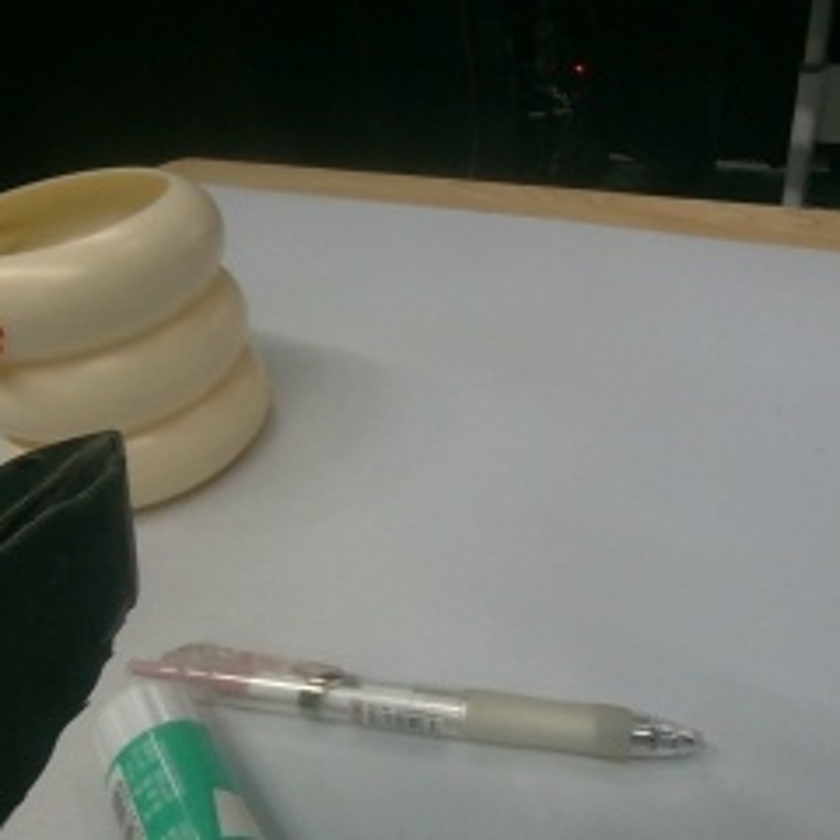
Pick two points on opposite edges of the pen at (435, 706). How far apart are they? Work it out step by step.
True size: about 15.2 cm
Opposite edges: (135, 664), (703, 745)
Size in pixels = sqrt((703 - 135)^2 + (745 - 664)^2) = 574 px
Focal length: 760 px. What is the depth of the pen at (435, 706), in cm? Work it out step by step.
Depth = focal length * true size / size in pixels = 760 * 15.2 / 574 = 20.1 cm
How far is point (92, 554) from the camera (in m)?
0.076
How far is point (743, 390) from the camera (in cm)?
28.5
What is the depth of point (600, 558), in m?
0.228
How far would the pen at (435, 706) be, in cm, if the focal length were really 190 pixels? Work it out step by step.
Depth = focal length * true size / size in pixels = 190 * 15.2 / 574 = 5.0 cm
